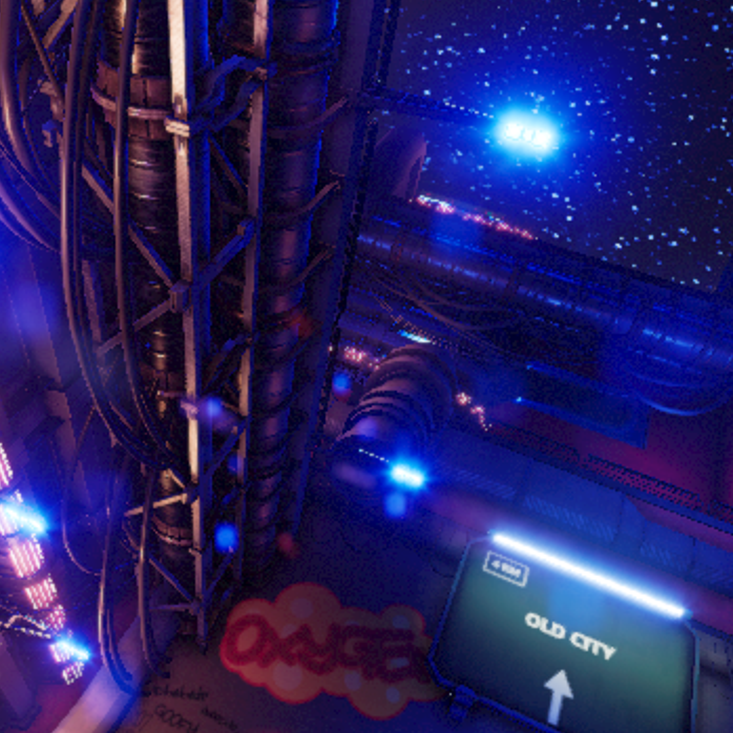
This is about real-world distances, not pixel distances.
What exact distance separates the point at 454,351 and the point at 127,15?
3991cm

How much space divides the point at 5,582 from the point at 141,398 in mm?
7957

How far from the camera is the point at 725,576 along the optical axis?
87.7ft

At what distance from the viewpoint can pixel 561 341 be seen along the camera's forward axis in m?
50.6

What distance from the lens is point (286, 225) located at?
1254 cm

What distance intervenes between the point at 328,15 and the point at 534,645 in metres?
18.0

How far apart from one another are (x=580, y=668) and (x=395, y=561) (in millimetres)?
6507

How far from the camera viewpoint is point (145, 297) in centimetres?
1087

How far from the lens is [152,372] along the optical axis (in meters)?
11.9

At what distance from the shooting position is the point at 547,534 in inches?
1076

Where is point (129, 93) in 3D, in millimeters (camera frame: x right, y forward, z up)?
(-2872, 8200, 3197)

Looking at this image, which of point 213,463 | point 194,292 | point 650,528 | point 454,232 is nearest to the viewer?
point 194,292

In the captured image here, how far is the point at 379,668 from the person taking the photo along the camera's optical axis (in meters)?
19.8

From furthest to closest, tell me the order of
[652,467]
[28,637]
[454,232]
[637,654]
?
1. [454,232]
2. [652,467]
3. [637,654]
4. [28,637]

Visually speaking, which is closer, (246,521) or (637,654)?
(246,521)

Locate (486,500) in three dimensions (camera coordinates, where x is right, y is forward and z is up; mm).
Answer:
(4819, 28066, -5719)

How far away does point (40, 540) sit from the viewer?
1597cm

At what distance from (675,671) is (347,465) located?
11888 millimetres

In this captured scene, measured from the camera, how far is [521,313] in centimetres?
4873

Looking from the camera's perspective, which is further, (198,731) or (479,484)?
(479,484)

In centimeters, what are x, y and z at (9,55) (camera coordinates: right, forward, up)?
(-375, 707, 319)

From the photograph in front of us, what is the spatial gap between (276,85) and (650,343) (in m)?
39.5
